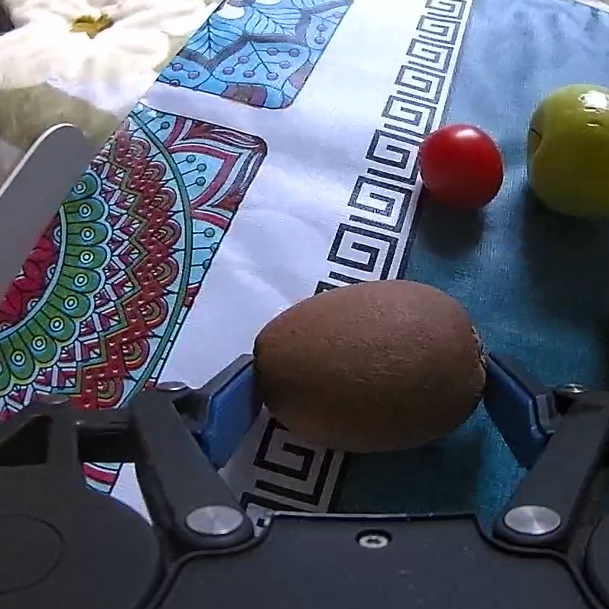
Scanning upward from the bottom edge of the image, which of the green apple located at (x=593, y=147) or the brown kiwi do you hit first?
The brown kiwi.

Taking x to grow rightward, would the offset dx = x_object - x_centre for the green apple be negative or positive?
Positive.

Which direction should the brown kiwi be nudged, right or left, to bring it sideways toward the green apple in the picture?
Right.

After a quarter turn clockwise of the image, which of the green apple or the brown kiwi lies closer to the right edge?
The green apple.

